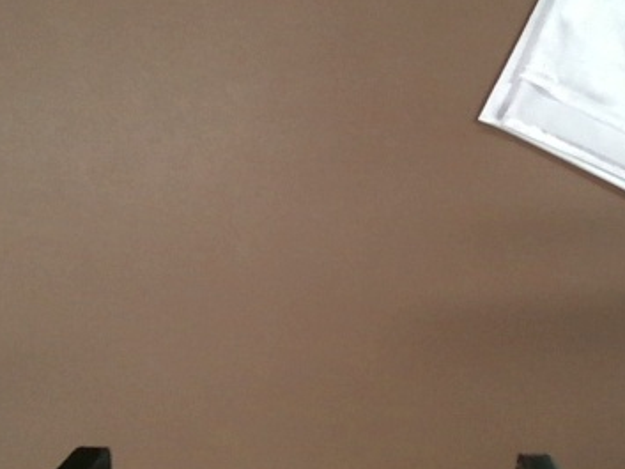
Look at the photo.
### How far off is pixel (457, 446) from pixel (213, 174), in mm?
297 mm

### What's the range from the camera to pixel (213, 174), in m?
0.552 m

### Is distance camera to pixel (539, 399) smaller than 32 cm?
no

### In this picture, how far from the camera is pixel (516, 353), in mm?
546 mm

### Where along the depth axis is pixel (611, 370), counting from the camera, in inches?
21.3 in

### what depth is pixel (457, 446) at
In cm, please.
55.7 cm

